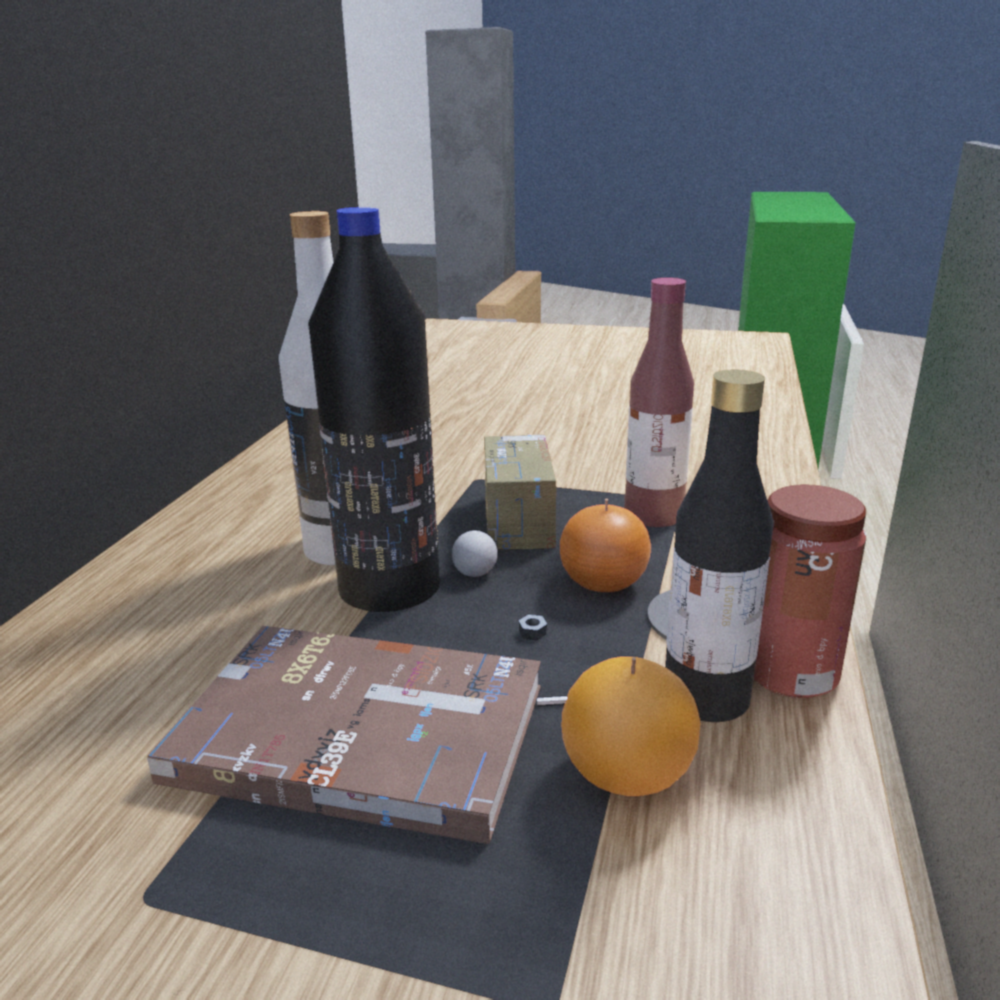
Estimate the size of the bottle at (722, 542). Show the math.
True span ~ 23.5 cm
Opposite edges: (708, 721), (737, 369)
Span in pixels = sqrt((737 - 708)**2 + (721 - 369)**2) = 353 px
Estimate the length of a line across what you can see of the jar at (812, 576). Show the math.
True span ~ 14.6 cm
Opposite edges: (803, 697), (820, 485)
Span in pixels = sqrt((820 - 803)**2 + (697 - 485)**2) = 213 px
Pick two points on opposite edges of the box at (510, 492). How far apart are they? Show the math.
True span ~ 6.3 cm
Opposite edges: (485, 493), (555, 491)
Span in pixels = sqrt((555 - 485)**2 + (493 - 491)**2) = 70 px
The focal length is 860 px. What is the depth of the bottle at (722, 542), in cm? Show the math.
Distance = focal length * true span / span in pixels = 860 * 23.5 / 353 = 57.3 cm
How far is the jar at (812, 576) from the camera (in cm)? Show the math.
Distance = focal length * true span / span in pixels = 860 * 14.6 / 213 = 58.9 cm
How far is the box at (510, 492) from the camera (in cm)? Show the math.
Distance = focal length * true span / span in pixels = 860 * 6.3 / 70 = 77.4 cm
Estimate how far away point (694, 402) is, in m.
1.180
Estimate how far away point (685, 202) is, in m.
4.307
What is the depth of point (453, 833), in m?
0.489
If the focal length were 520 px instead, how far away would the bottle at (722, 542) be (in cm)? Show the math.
Distance = focal length * true span / span in pixels = 520 * 23.5 / 353 = 34.6 cm
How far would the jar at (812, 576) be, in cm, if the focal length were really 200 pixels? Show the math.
Distance = focal length * true span / span in pixels = 200 * 14.6 / 213 = 13.7 cm
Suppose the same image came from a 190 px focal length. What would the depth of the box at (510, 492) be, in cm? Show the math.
Distance = focal length * true span / span in pixels = 190 * 6.3 / 70 = 17.1 cm
